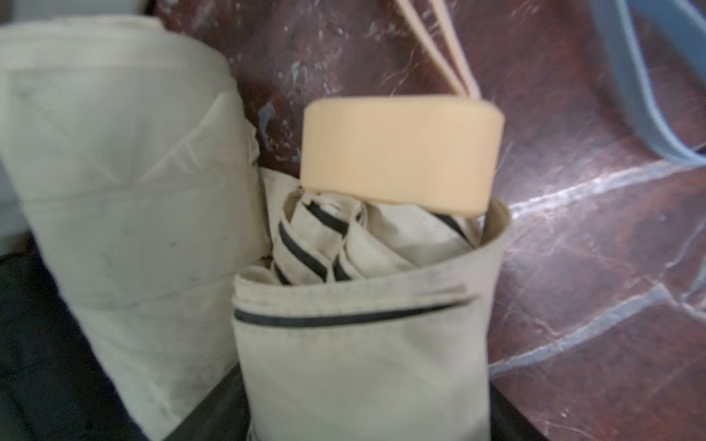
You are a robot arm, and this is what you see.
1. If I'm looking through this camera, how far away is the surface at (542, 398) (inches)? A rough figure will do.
The depth is 4 in.
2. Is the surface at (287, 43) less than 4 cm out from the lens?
No.
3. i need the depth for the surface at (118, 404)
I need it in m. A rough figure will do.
It's roughly 0.11 m from the lens.
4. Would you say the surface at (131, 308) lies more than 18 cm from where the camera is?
No.
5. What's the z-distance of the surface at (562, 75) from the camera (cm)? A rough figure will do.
The depth is 7 cm.
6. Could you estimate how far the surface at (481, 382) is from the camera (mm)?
Roughly 54 mm from the viewpoint.
